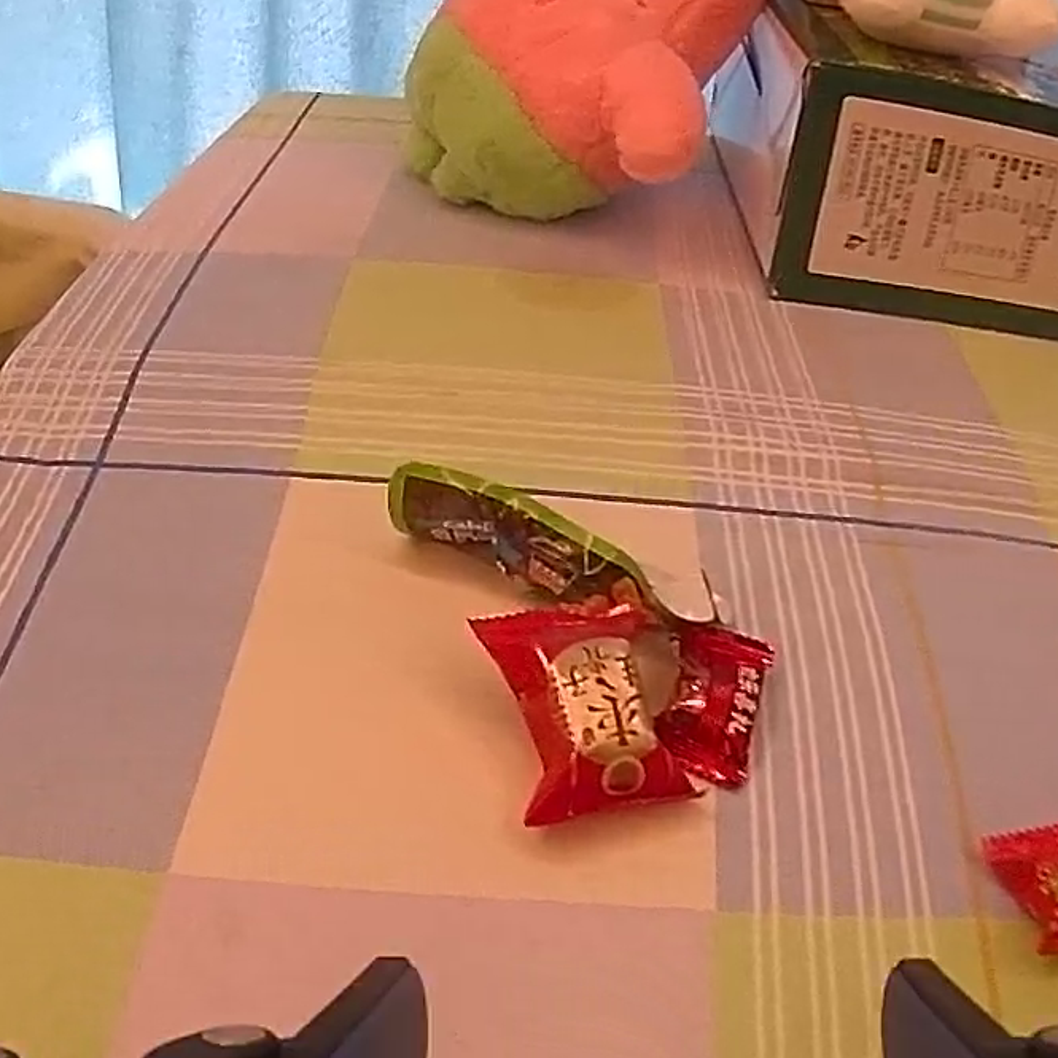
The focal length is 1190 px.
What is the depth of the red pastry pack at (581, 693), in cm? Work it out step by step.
True size ≈ 6.0 cm
Edges: (562, 606), (607, 808)
Size in the image = √((607 - 562)² + (808 - 606)²) = 207 px
Distance from the camera = focal length × true size / size in the image = 1190 × 6.0 / 207 = 34.5 cm
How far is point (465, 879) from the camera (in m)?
0.31
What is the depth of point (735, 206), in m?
0.65
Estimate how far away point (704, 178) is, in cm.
67.3
